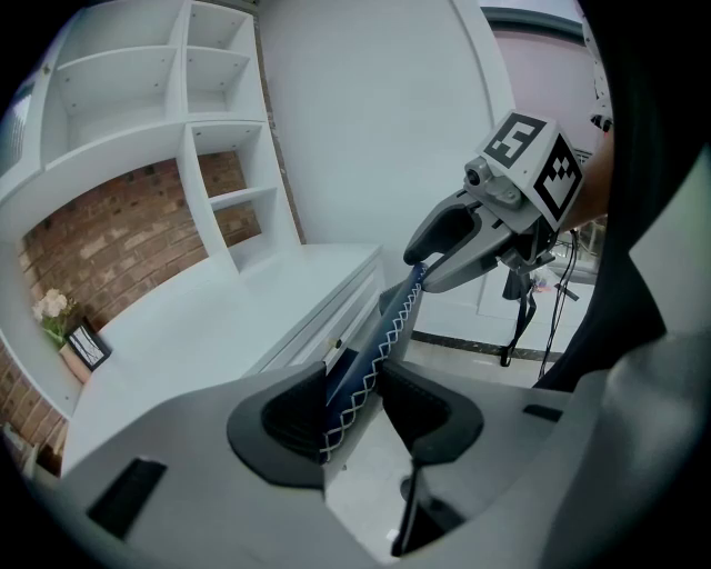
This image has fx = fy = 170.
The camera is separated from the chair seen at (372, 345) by 11.5 cm.
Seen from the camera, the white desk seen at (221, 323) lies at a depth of 27.6 cm.
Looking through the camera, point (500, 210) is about 10.8 cm away.
